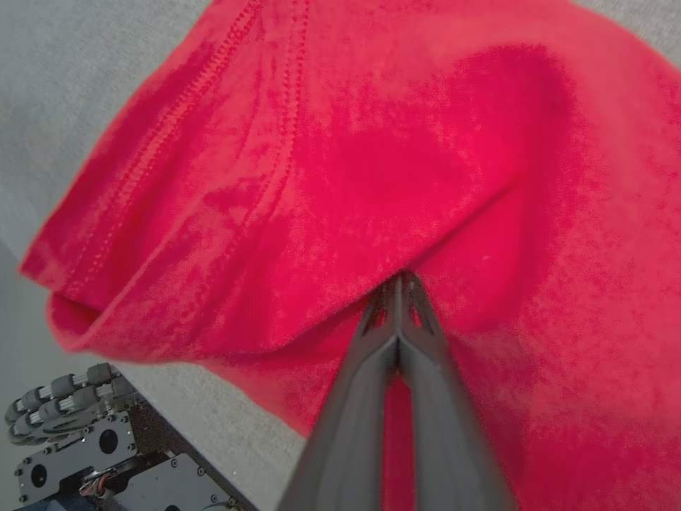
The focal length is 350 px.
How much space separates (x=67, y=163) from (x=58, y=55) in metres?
0.077

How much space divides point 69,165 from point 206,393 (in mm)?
153

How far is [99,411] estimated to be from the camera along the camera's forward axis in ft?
1.300

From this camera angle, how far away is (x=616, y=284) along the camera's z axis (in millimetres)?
89

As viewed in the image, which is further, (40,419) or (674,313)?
(40,419)

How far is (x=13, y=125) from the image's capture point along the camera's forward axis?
23.4 cm

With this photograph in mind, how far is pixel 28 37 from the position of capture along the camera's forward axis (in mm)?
243

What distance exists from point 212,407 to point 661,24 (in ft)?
0.759

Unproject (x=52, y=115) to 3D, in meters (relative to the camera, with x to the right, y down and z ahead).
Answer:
(-0.169, -0.083, 0.218)

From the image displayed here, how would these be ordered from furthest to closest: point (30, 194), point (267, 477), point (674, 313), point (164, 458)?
point (164, 458)
point (30, 194)
point (267, 477)
point (674, 313)

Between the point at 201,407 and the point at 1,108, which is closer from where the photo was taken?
the point at 201,407

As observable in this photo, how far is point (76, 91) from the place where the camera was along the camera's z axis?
21.2cm

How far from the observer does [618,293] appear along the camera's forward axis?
0.089 meters

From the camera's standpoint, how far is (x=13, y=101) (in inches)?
9.34

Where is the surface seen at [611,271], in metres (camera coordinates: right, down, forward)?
(0.076, 0.005, 0.090)

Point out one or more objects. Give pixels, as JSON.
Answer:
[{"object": "garment", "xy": [498, 177]}]

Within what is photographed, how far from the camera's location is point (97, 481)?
38.3 centimetres

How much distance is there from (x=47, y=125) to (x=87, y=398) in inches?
11.60
